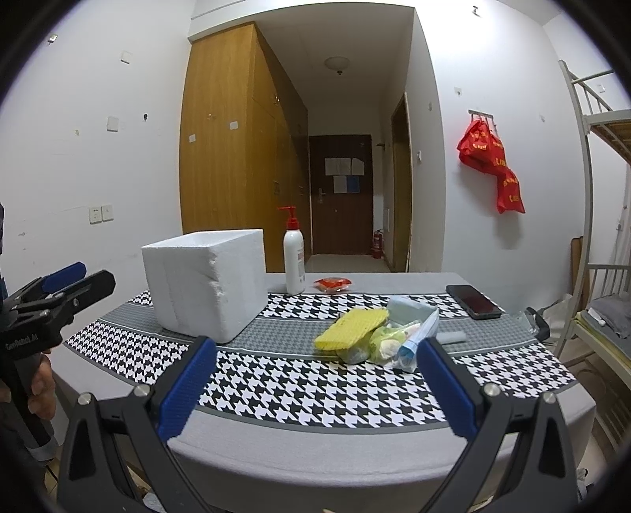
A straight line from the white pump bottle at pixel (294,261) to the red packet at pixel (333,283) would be 11cm long.
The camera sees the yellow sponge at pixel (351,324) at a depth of 35cm.
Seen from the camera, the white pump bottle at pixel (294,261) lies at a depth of 54cm.
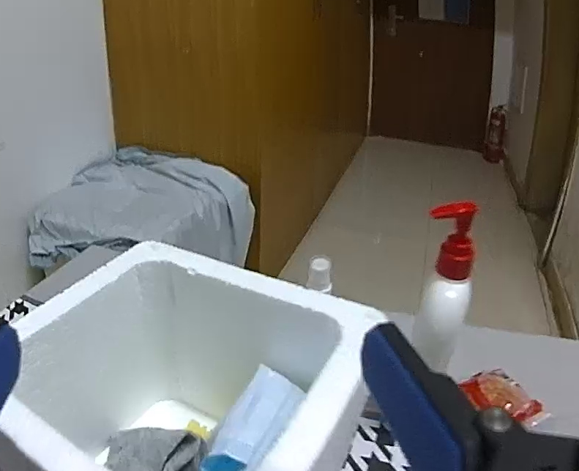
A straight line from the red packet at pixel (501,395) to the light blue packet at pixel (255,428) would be 26cm long.
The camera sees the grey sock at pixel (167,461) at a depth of 27cm.
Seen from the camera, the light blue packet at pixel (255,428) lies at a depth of 22cm.
